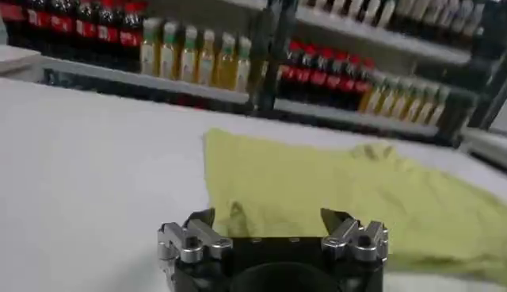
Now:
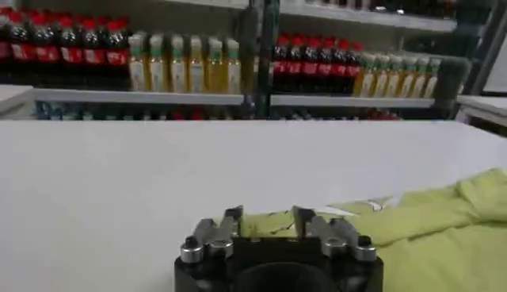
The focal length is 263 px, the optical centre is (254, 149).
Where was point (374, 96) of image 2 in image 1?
[378, 115]
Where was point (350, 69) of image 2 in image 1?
[358, 85]
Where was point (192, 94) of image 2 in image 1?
[199, 85]
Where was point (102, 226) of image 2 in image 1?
[74, 192]
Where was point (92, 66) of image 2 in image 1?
[104, 43]
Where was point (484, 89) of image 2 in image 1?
[491, 126]
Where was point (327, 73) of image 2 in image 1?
[335, 86]
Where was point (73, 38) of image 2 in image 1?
[89, 12]
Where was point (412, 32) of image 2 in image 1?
[425, 59]
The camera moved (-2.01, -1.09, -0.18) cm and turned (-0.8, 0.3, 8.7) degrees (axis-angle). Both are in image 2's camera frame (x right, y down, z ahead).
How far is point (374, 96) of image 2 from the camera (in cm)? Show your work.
Same point in image 1: (378, 115)
Lens distortion: small
Corrected for the turn = (378, 115) rotated by (0.8, -0.3, -8.7) degrees = (370, 93)
Disparity in x = 370 - 374 = -4 px, too small to triangulate
Depth: about 123.9 cm
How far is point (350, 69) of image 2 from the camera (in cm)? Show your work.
Same point in image 1: (358, 85)
Lens distortion: small
Corrected for the turn = (358, 85) rotated by (0.8, -0.3, -8.7) degrees = (346, 66)
Disparity in x = 346 - 350 = -4 px, too small to triangulate
Depth: about 116.0 cm
